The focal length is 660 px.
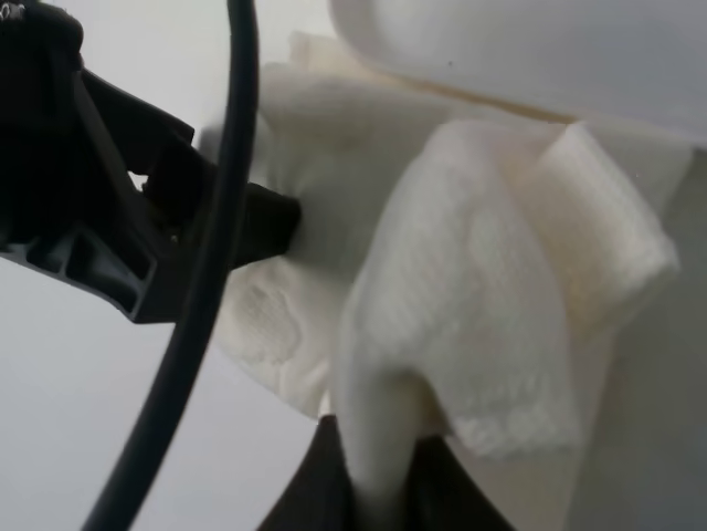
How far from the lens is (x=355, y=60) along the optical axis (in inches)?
8.84

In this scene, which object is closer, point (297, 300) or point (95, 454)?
point (297, 300)

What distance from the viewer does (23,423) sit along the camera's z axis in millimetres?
403

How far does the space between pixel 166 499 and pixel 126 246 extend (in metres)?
0.199

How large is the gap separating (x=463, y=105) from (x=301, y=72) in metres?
0.067

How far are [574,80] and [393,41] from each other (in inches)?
2.46

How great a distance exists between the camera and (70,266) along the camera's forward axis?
0.164 m

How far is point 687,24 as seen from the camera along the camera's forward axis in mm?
161

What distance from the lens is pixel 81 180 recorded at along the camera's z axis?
0.527 ft

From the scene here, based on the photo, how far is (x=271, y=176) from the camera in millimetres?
249

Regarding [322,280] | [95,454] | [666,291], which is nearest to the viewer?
[666,291]

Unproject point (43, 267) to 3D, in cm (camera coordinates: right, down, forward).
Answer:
(-7.7, -0.1, 16.7)

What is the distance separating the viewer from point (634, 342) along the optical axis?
0.173 metres

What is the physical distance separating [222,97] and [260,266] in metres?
0.071

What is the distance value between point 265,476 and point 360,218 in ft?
0.375

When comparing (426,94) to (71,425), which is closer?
(426,94)

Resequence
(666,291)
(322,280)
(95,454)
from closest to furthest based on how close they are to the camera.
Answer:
(666,291) → (322,280) → (95,454)

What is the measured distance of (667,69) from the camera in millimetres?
164

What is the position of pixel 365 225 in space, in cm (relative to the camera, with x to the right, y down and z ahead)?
(0.5, -1.5, 22.5)

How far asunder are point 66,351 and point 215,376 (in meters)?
0.124

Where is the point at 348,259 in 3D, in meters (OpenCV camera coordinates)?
(-0.001, -0.004, 0.229)

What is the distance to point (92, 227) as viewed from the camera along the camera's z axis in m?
0.159

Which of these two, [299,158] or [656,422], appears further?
[299,158]
